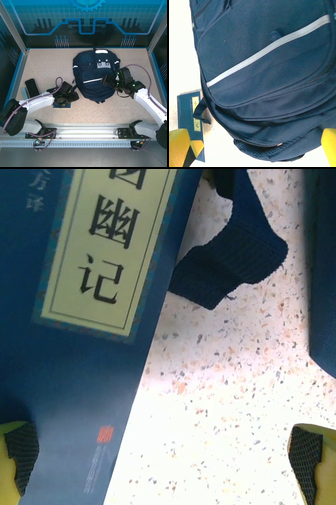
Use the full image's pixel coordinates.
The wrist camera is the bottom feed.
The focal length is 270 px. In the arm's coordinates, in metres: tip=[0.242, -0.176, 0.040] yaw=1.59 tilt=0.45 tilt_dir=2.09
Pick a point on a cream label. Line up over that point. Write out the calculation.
Cream label: pixel (108, 246)
Where the gripper would land: (134, 398)
Error right in the image ≈ -0.011 m
Error up in the image ≈ 0.062 m
Image right, in the arm's axes = (cos(yaw), sin(yaw)) = (cos(1.59), sin(1.59)) = (-0.019, 1.000)
Image up, in the arm's axes = (-sin(yaw), cos(yaw)) = (-1.000, -0.019)
Move = error right × image right + error up × image up = -0.011 × (-0.019, 1.000) + 0.062 × (-1.000, -0.019) = (-0.062, -0.012) m
Target = tip + move = (0.242, -0.176) + (-0.062, -0.012) = (0.180, -0.188) m
Length of the move = √((-0.062)² + (-0.012)²) = 0.063 m
Already lined up (within 0.02 m)? 0.063 ≥ 0.02, so no
